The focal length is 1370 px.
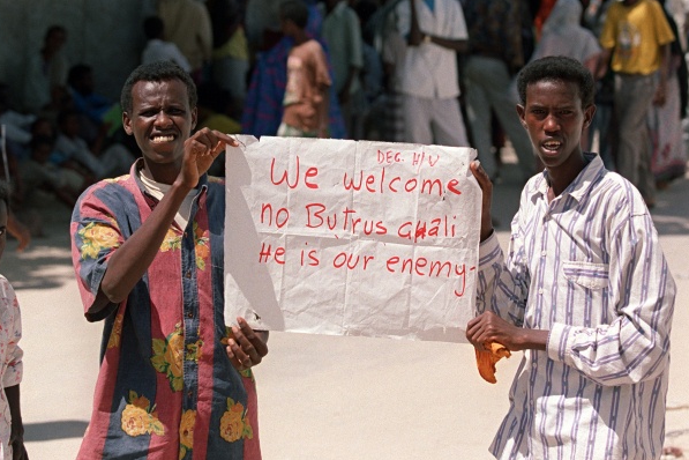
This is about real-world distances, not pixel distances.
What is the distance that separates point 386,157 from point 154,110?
0.58 meters

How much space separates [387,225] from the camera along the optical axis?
3436 millimetres

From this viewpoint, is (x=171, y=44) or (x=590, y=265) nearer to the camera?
(x=590, y=265)

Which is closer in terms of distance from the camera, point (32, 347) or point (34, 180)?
point (32, 347)

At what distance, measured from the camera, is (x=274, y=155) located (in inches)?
135

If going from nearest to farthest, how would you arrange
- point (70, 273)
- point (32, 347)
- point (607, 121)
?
point (32, 347), point (70, 273), point (607, 121)

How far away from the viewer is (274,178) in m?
3.43

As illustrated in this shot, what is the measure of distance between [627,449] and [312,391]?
3.48m

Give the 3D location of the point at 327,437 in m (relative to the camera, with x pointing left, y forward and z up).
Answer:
(0.08, 5.97, -0.90)

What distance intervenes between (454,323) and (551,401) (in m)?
0.31

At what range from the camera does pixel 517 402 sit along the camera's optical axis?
3427 millimetres

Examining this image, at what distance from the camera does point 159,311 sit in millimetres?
3336

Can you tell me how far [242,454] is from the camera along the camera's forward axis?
344cm

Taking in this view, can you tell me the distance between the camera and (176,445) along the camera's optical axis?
3349 mm

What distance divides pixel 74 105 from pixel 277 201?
27.6 feet

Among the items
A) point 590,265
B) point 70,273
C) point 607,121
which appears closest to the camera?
point 590,265

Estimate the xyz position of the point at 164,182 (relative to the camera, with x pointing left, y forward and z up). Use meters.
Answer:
(0.45, 3.42, 0.12)

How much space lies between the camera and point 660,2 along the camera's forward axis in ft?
36.7

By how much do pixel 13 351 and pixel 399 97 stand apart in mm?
7260

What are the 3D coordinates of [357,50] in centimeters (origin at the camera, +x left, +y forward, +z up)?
(-11, 1219, 160)

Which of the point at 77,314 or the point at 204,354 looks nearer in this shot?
the point at 204,354

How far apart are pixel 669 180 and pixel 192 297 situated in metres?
9.65

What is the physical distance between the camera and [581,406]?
3284 mm
